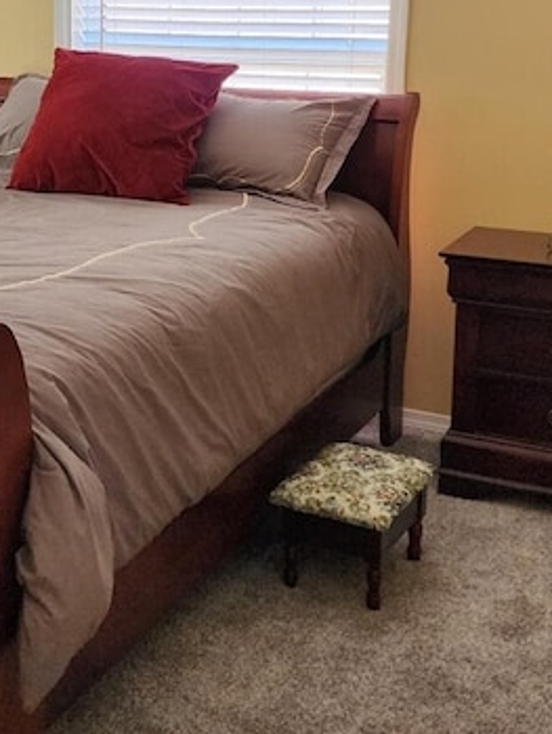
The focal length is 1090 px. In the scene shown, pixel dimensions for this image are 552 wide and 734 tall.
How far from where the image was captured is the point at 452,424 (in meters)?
3.17

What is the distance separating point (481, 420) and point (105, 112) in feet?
4.54

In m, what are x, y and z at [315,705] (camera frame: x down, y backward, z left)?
(0.62, -2.18, -0.06)

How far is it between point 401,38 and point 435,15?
124 mm

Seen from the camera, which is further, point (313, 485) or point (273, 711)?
point (313, 485)

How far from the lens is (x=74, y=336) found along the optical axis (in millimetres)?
1849

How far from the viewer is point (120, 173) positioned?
310 centimetres

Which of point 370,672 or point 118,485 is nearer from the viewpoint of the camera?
point 118,485

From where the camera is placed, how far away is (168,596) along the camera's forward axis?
2.17 metres

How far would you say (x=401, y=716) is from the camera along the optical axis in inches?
85.5

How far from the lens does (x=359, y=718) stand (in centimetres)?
216

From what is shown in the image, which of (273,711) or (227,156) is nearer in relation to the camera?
(273,711)

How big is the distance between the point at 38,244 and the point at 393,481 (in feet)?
3.20

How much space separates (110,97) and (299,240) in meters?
0.83

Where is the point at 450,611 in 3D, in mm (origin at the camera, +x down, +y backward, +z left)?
(518, -2562, -368)

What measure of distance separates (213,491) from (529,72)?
1.79 metres

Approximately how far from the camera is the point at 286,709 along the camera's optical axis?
216 cm

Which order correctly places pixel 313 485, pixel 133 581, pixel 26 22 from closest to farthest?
1. pixel 133 581
2. pixel 313 485
3. pixel 26 22

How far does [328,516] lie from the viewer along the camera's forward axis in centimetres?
248

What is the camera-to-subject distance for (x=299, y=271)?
2668mm

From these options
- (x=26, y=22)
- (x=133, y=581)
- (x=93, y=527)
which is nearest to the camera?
(x=93, y=527)

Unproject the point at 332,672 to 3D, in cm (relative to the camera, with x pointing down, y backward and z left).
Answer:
(59, -230, -10)

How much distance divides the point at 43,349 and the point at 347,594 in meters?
1.13
